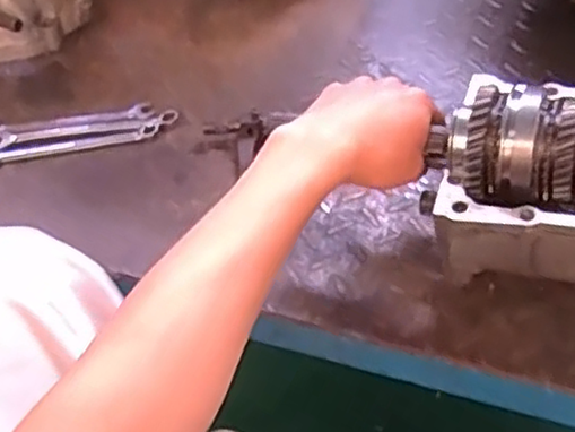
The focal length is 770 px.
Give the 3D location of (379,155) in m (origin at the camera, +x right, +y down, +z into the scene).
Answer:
(0.059, -0.039, 0.494)

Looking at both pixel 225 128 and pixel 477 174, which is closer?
pixel 477 174

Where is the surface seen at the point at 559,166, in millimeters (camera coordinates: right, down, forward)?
(171, -31, 475)

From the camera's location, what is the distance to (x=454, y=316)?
1.799 ft

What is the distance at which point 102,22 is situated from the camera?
2.738ft

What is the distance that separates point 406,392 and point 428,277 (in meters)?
0.655

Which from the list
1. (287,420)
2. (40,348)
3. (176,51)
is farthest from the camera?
(287,420)

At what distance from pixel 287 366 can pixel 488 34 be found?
622 mm

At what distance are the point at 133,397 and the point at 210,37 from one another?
0.526 metres

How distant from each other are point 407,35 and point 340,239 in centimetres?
28.9

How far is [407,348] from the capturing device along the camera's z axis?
1.766 ft

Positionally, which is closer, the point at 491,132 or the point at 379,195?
the point at 491,132

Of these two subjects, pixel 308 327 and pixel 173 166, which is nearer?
pixel 308 327

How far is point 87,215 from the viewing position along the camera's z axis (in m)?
0.638

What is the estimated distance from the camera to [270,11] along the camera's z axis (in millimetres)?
831

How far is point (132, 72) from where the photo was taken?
77.8cm

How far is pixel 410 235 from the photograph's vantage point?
61.3 centimetres

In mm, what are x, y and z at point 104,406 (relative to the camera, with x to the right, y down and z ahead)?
(-80, 84, 346)

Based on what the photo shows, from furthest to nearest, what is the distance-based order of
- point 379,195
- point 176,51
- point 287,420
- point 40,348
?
point 287,420 > point 176,51 > point 379,195 > point 40,348

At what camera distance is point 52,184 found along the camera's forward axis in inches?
26.26

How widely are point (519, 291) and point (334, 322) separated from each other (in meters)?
0.140

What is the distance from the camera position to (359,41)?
0.791m

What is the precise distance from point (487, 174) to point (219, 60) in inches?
14.59
